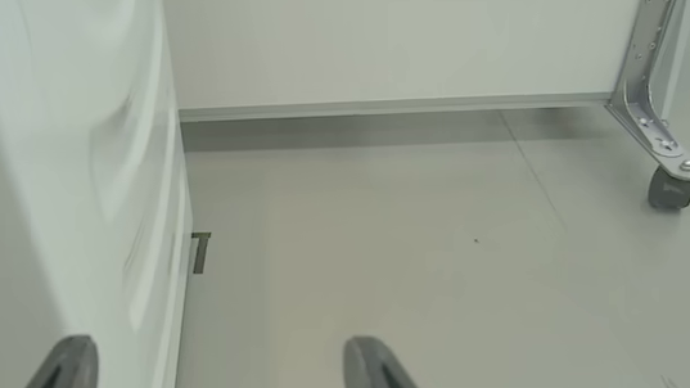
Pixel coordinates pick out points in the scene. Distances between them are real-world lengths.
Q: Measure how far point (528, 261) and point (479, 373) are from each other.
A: ~195 mm
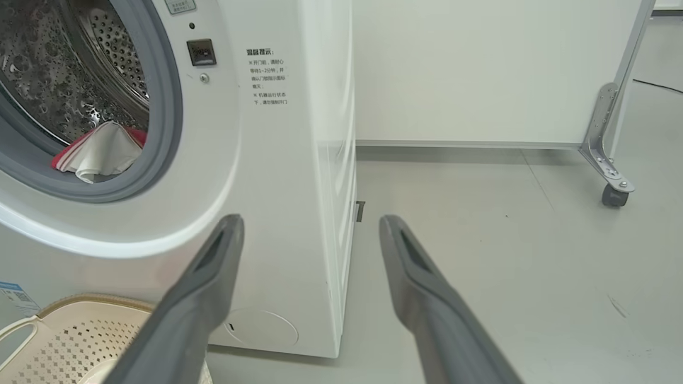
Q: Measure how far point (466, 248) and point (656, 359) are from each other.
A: ~335 mm
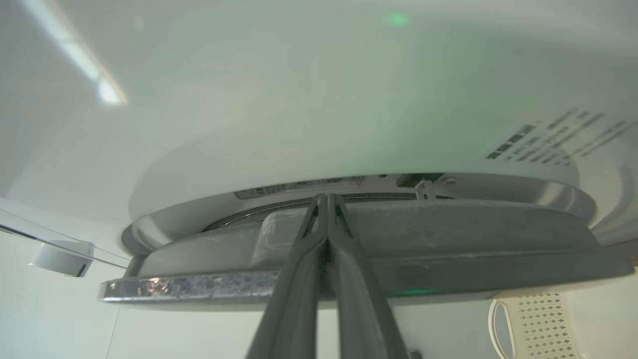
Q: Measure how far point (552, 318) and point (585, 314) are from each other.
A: ~48 mm
